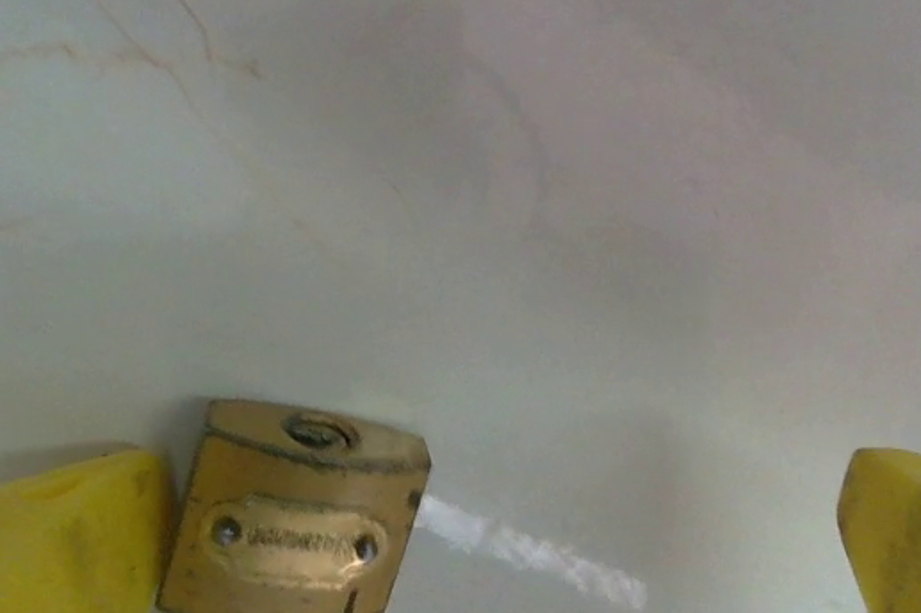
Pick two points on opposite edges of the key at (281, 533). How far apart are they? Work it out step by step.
Physical size: about 2.8 cm
Edges: (180, 507), (401, 564)
Size in the image = sqrt((401 - 180)^2 + (564 - 507)^2) = 228 px
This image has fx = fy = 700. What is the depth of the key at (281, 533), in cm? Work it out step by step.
Depth = focal length * physical size / size in the image = 700 * 2.8 / 228 = 8.6 cm
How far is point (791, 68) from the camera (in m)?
0.100
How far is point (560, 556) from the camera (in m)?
0.110
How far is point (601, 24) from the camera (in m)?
0.093
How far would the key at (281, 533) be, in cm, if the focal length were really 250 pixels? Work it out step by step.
Depth = focal length * physical size / size in the image = 250 * 2.8 / 228 = 3.1 cm
